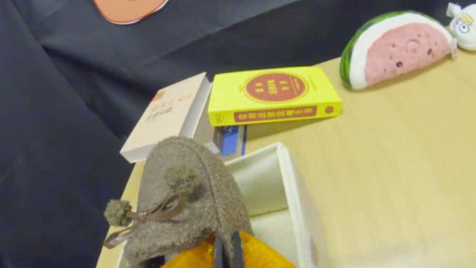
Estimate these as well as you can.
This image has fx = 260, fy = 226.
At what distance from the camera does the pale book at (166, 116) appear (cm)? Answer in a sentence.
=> Relative to the camera, the pale book at (166, 116) sits at a depth of 58.6 cm.
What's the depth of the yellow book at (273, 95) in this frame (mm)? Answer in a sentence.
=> From the lens, the yellow book at (273, 95) is about 516 mm away.
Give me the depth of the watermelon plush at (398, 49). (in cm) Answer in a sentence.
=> The watermelon plush at (398, 49) lies at roughly 44.7 cm from the camera.
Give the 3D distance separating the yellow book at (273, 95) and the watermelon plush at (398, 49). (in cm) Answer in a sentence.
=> The yellow book at (273, 95) and the watermelon plush at (398, 49) sit about 30.2 cm from each other.
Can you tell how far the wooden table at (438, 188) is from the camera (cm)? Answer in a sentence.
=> From where the picture was taken, the wooden table at (438, 188) is about 26.6 cm away.
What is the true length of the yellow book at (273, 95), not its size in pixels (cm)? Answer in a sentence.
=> The true length of the yellow book at (273, 95), not its pixel size, is 26.3 cm.
